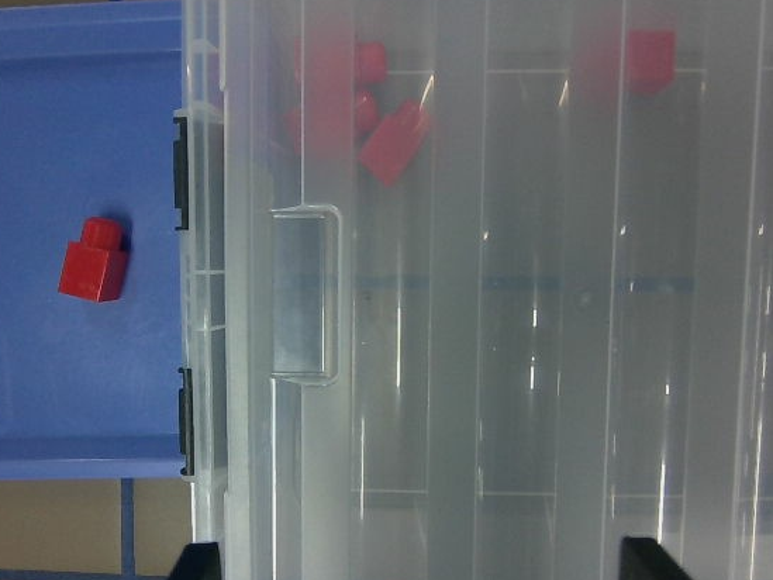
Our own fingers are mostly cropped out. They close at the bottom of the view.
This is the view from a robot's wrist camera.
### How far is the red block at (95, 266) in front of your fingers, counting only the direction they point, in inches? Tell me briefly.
12.0 inches from the fingertips.

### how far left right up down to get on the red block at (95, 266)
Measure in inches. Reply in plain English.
8.0 inches to the left and 2.5 inches up, then it's aligned.

